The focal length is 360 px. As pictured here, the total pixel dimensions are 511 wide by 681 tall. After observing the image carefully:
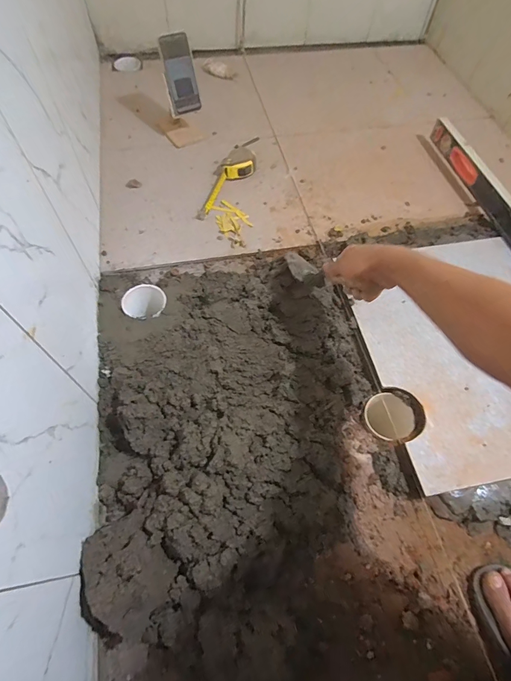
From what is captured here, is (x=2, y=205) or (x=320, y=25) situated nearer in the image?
(x=2, y=205)

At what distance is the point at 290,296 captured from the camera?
755 millimetres

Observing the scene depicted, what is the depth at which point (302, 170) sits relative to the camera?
1008 millimetres

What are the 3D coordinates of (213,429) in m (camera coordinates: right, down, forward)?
(-0.069, 0.146, 0.581)

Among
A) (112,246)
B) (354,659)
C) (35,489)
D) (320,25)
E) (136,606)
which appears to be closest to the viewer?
(35,489)

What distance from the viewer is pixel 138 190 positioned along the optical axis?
0.92 metres

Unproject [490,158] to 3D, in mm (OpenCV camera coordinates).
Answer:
(715, -554, 1086)

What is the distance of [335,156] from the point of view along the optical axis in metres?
1.06

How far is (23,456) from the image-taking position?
36.8cm

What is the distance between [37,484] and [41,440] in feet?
0.16

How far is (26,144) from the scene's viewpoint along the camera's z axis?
19.38 inches

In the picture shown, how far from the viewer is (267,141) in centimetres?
107.2

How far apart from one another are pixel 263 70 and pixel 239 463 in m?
1.41

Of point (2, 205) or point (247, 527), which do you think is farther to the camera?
point (247, 527)

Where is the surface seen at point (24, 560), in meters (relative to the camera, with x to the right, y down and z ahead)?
(-0.219, 0.208, 0.337)

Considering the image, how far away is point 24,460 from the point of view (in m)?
0.37

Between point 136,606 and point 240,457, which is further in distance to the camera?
point 240,457

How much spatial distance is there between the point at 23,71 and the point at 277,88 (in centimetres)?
96.0

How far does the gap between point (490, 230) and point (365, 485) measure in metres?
0.71

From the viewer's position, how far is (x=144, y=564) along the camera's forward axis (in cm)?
45.4

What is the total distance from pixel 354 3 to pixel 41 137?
1.43 metres

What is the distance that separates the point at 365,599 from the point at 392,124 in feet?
4.16

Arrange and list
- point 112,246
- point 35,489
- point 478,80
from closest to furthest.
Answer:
point 35,489, point 112,246, point 478,80
